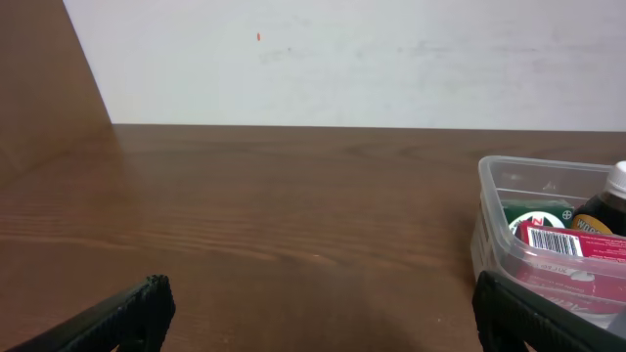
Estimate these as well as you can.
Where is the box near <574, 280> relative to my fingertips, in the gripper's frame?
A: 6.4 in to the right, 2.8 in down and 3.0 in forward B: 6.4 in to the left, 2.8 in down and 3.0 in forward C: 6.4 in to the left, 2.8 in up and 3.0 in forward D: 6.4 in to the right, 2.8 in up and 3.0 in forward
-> A: 6.4 in to the right, 2.8 in down and 3.0 in forward
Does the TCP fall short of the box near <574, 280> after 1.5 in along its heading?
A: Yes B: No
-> A: Yes
